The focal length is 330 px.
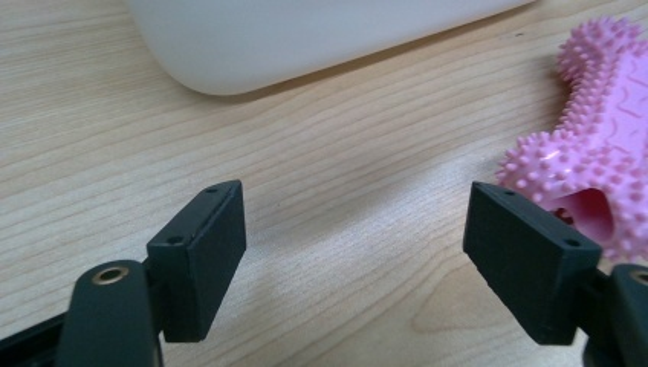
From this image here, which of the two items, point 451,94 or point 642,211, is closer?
point 642,211

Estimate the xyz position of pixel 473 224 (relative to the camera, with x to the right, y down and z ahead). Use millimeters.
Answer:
(42, 11, 92)

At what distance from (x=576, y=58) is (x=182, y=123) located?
0.618 feet

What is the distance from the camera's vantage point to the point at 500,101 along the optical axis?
0.164 metres

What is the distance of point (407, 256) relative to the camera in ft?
0.402

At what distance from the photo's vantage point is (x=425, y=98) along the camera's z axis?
16.3 cm

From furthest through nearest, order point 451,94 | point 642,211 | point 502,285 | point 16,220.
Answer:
point 451,94 → point 16,220 → point 642,211 → point 502,285

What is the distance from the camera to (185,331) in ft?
0.223

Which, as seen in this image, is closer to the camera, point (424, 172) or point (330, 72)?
point (424, 172)

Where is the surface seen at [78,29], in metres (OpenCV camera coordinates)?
(-0.133, -0.084, 0.179)

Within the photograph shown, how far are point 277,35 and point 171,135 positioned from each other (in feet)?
0.207

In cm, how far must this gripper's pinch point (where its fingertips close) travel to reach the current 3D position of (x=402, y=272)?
3.2

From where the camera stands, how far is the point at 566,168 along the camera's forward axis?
0.362ft

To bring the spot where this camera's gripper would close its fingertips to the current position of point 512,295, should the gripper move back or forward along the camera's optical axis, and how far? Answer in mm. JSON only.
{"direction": "back", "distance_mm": 35}

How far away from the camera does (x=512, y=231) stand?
0.077 m

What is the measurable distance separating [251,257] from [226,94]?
0.073 m

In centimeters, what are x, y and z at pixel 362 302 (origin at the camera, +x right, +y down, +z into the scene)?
(1.4, 4.1, 11.4)

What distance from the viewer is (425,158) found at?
0.475 feet

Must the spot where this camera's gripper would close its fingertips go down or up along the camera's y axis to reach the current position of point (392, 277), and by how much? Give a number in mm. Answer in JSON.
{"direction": "down", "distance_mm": 27}

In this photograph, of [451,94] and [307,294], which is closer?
[307,294]

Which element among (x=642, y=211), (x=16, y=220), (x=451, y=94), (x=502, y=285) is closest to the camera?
(x=502, y=285)

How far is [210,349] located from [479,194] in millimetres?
94

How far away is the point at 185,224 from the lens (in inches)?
2.81

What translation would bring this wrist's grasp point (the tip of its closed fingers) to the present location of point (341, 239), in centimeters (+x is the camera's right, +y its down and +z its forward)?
(-0.4, 1.5, 1.2)

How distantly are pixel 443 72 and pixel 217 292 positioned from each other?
0.506 feet

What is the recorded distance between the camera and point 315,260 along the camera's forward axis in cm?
12.0
